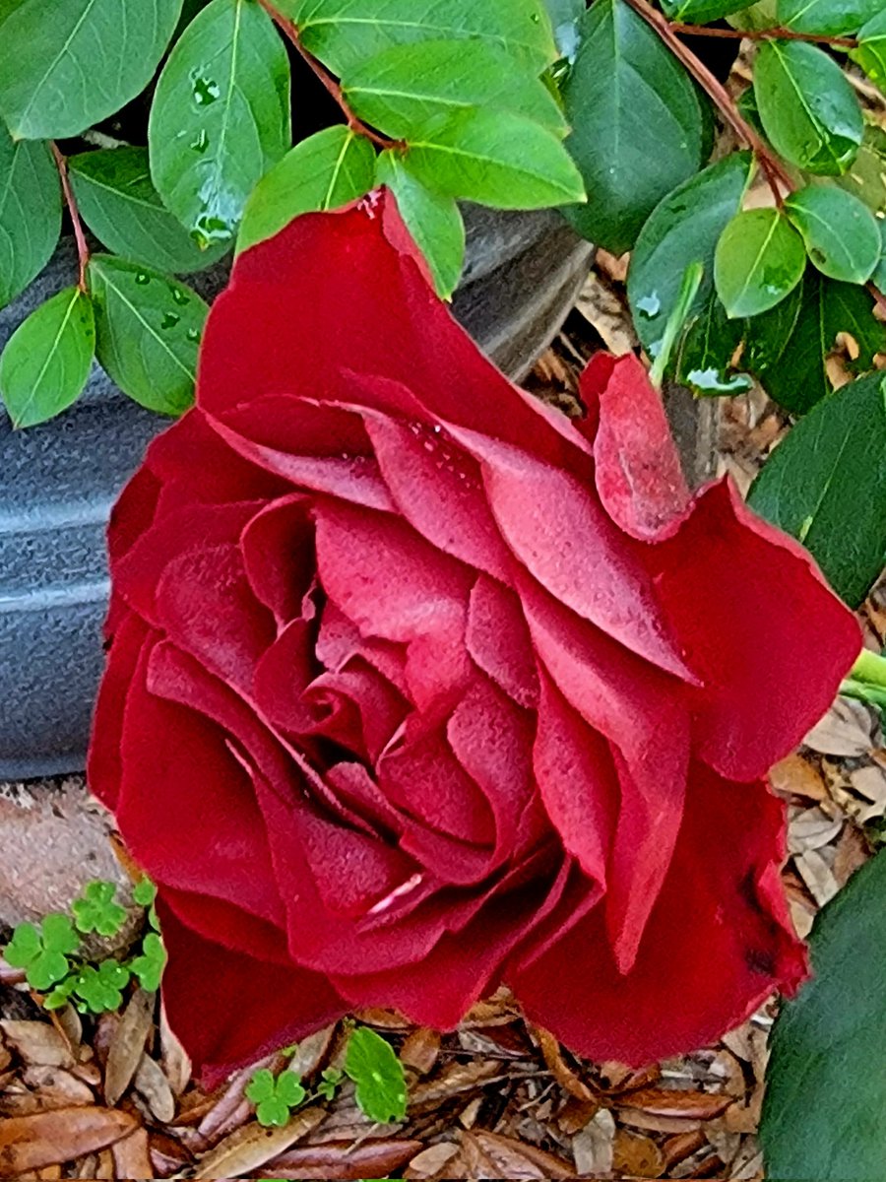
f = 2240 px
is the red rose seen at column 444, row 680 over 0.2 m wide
no
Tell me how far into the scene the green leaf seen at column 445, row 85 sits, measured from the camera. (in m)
~0.314 m
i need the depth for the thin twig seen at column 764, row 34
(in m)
~0.363 m
